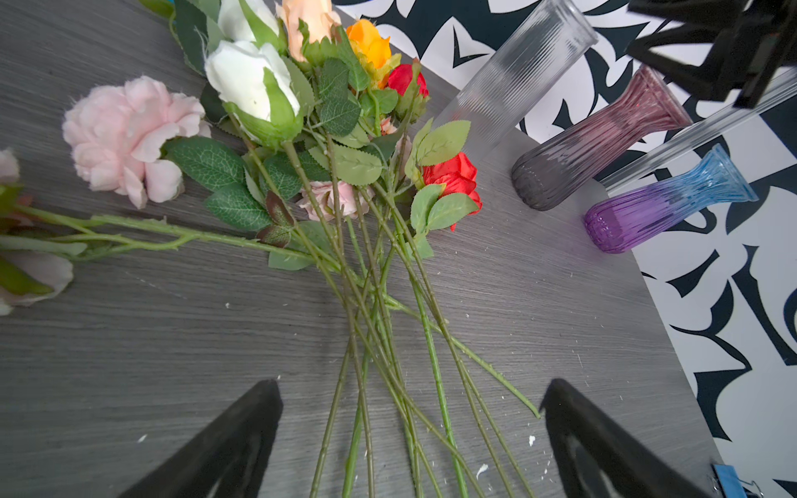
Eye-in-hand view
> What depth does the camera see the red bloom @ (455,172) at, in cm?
29.6 centimeters.
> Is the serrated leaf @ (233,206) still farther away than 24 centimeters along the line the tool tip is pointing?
Nope.
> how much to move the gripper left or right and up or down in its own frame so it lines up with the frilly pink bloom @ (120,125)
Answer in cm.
15.7 centimeters left / 7.1 centimeters up.
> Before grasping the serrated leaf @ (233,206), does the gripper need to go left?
Yep.
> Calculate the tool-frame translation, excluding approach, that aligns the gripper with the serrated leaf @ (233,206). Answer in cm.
11.5 centimeters left / 2.2 centimeters up.
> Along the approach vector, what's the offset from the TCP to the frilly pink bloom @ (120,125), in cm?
10.3 centimeters.
